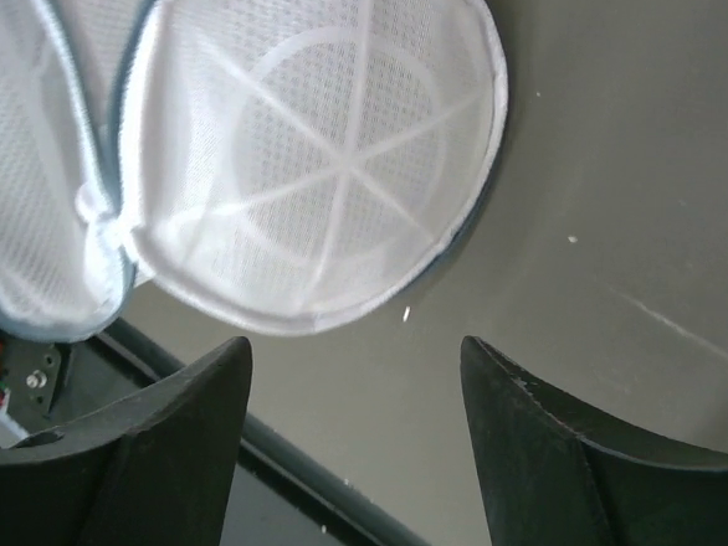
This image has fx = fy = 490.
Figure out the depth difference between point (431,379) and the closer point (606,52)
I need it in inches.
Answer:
~2.4 inches
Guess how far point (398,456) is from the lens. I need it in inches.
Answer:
~11.0 inches
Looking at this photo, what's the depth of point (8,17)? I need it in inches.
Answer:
~6.3 inches
